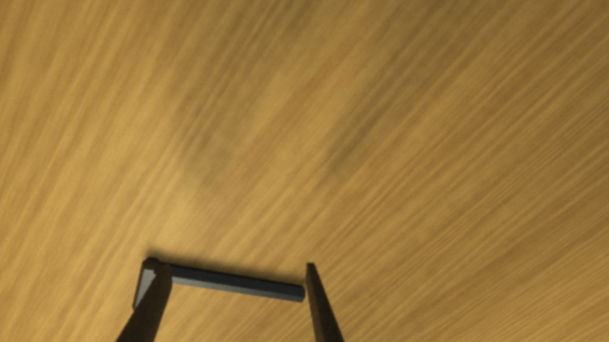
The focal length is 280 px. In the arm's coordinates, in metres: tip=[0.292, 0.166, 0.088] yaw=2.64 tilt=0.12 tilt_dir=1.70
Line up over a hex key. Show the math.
Hex key: pixel (216, 282)
Where the gripper would land: (239, 221)
Gap right in the image ≈ -0.013 m
Gap up in the image ≈ -0.033 m
Image right, in the arm's axes = (cos(yaw), sin(yaw)) = (cos(2.64), sin(2.64)) = (-0.877, 0.481)
Image up, in the arm's axes = (-sin(yaw), cos(yaw)) = (-0.481, -0.877)
Move = gap right × image right + gap up × image up = -0.013 × (-0.877, 0.481) + (-0.033) × (-0.481, -0.877) = (0.027, 0.023) m
New position = tip + move = (0.292, 0.166) + (0.027, 0.023) = (0.319, 0.189) m
Length of the move = √(0.027² + 0.023²) = 0.035 m
Lined up before the move (within 0.02 m)? 0.035 ≥ 0.02, so no
